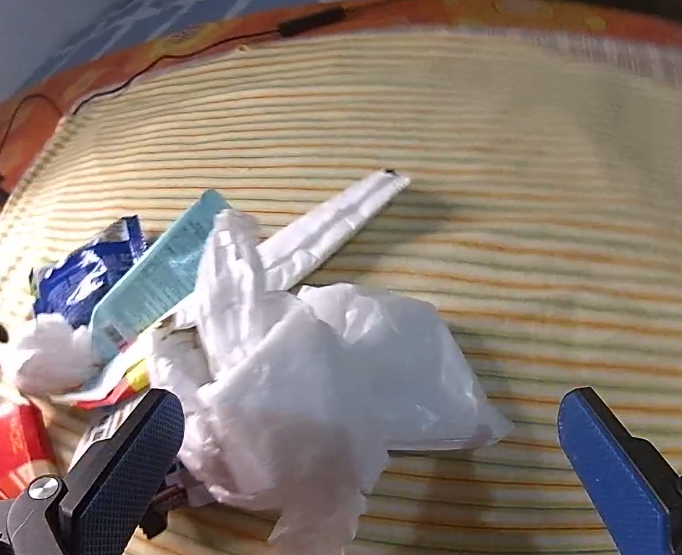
Measured from the camera, the point at <79, 59> is 0.669 metres away.
The distance separating the point at <582, 435> and the point at <79, 59> is roughly 0.924 metres.
Out of the point at <432, 46> and the point at <679, 306>, the one further from the camera is the point at <432, 46>.
The depth of the point at <401, 363> is 0.149 metres.
Looking through the camera, the point at <582, 435> is about 0.088 metres away.
In the real scene, the point at <436, 508> and the point at <679, 306> are separated by 0.143 metres, point to point.
The point at <428, 530> is at a depth of 0.143 metres.
